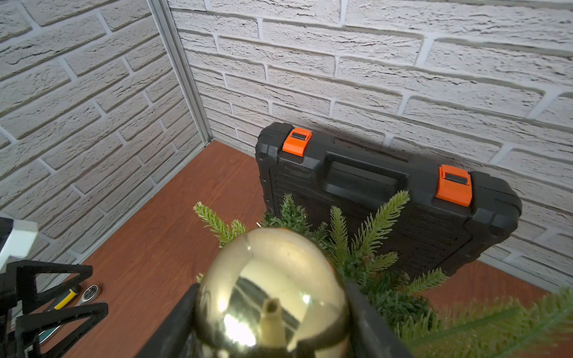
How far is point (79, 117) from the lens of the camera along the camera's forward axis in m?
0.491

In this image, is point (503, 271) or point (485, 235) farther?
point (503, 271)

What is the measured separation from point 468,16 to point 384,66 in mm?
123

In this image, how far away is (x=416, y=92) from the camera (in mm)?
416

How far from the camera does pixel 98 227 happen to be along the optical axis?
0.624 m

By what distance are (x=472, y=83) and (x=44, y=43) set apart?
78.4 cm

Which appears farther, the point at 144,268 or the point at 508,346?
the point at 144,268

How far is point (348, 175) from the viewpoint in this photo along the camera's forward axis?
379 mm

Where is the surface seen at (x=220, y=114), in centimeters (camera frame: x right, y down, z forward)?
(-23.9, -21.9, 77.6)

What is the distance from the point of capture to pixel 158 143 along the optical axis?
70.9 centimetres

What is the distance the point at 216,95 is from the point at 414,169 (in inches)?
24.73

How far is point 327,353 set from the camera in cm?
7.0

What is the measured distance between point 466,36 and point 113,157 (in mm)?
807

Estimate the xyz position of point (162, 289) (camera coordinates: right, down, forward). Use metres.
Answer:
(-0.283, 0.233, 0.499)

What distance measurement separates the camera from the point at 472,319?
14.3cm

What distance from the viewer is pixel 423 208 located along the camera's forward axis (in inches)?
12.48

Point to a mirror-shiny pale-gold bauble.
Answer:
(271, 277)

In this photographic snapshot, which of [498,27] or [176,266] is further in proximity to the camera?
[176,266]
